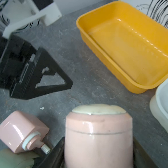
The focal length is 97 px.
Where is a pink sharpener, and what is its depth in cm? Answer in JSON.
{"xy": [98, 135], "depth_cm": 6.2}
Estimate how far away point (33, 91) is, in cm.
12.9
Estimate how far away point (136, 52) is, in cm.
38.0
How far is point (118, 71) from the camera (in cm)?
26.6
